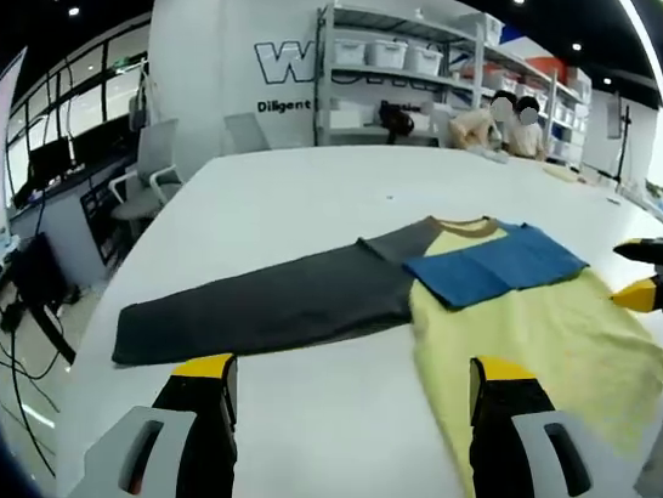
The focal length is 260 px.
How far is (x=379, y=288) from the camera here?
259 millimetres

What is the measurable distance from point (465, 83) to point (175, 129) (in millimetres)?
2530

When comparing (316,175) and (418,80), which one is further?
(418,80)

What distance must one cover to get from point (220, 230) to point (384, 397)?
337 millimetres

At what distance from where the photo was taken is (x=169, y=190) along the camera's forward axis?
1533 millimetres

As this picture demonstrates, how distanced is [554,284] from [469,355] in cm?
19.3

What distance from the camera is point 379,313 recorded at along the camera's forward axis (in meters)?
0.228

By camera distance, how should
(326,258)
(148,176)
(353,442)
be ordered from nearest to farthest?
1. (353,442)
2. (326,258)
3. (148,176)

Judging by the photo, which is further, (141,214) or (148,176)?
(148,176)

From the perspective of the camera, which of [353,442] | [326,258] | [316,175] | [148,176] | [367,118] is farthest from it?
[367,118]

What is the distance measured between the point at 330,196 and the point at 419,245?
226 millimetres

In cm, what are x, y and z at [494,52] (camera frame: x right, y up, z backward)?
(171.7, 217.5, -177.1)

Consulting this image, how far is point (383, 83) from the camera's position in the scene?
7.551 ft

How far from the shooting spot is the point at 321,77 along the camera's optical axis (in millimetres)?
2072

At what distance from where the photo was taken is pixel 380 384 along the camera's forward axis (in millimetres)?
173

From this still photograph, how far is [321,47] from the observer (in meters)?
1.910

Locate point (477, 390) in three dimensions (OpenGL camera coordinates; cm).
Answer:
(5.6, -5.6, -7.8)

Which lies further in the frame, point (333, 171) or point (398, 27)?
point (398, 27)

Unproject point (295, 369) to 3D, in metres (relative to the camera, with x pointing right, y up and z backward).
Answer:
(-0.030, -0.095, -0.187)

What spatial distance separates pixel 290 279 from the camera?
0.911 feet

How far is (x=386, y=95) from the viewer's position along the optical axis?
7.814 ft

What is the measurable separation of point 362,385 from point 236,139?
5.865ft

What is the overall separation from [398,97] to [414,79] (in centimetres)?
30.6
